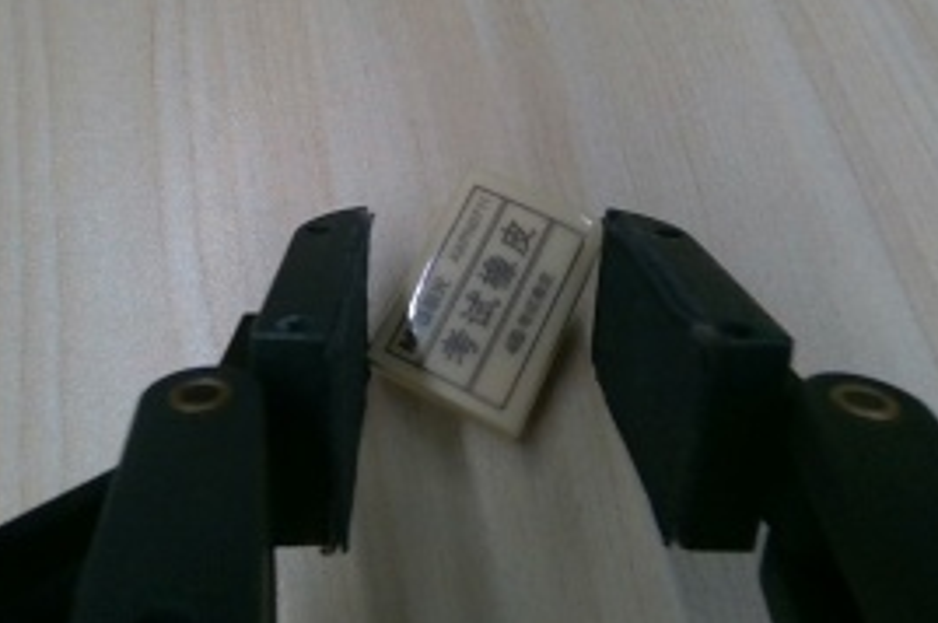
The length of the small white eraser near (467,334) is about 3.1 centimeters.
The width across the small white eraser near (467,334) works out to 2.0 centimeters.
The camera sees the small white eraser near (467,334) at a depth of 10.2 centimeters.
